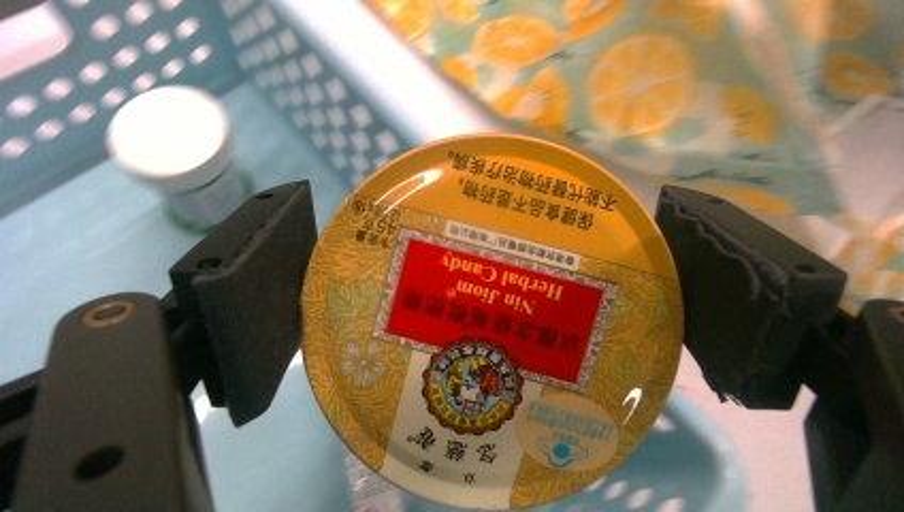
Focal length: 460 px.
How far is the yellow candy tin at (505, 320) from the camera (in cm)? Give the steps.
Real size ≈ 6.3 cm
Endpoints: (302, 328), (682, 314)
Size in the image = sqrt((682 - 302)^2 + (328 - 314)^2) = 380 px
Distance from the camera = focal length * real size / size in the image = 460 * 6.3 / 380 = 7.6 cm
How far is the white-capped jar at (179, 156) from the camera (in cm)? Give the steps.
Real size ≈ 3.9 cm
Endpoints: (152, 184), (225, 110)
Size in the image = sqrt((225 - 152)^2 + (184 - 110)^2) = 104 px
Distance from the camera = focal length * real size / size in the image = 460 * 3.9 / 104 = 17.2 cm
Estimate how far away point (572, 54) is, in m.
0.226
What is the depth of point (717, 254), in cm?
7.5
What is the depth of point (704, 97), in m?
0.197
